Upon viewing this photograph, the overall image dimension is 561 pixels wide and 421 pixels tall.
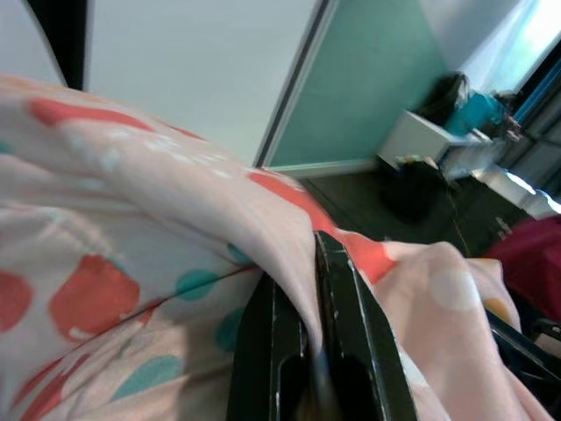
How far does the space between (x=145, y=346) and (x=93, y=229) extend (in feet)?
0.136

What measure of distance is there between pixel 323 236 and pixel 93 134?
0.232 feet

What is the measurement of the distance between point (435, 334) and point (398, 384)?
0.052m

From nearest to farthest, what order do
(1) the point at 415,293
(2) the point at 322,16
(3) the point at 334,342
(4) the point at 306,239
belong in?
1. (3) the point at 334,342
2. (4) the point at 306,239
3. (1) the point at 415,293
4. (2) the point at 322,16

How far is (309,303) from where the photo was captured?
0.073 meters

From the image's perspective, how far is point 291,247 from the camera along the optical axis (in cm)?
8.2

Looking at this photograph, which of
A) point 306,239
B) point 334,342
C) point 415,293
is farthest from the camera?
point 415,293

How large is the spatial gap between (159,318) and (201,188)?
0.135 ft

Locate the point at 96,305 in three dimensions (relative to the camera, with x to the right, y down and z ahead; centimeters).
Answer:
(-5.7, 2.9, 10.9)

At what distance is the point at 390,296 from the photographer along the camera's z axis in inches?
4.80

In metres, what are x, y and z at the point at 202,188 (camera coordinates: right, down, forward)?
(-0.020, -0.005, 0.090)

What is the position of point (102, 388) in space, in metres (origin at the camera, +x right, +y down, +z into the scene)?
(-0.046, 0.046, 0.091)

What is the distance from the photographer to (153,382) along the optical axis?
0.288 feet

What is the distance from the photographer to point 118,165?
9.6 centimetres

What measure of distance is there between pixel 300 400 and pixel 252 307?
0.020 metres

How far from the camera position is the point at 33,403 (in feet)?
0.323

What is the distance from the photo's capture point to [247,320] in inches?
2.87

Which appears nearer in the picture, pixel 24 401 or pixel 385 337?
pixel 385 337

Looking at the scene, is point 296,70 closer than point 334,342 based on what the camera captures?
No

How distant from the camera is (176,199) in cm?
9.1

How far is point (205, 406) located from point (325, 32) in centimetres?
108.0

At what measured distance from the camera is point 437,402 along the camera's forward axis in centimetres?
7.8

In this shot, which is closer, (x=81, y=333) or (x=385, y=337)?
(x=385, y=337)
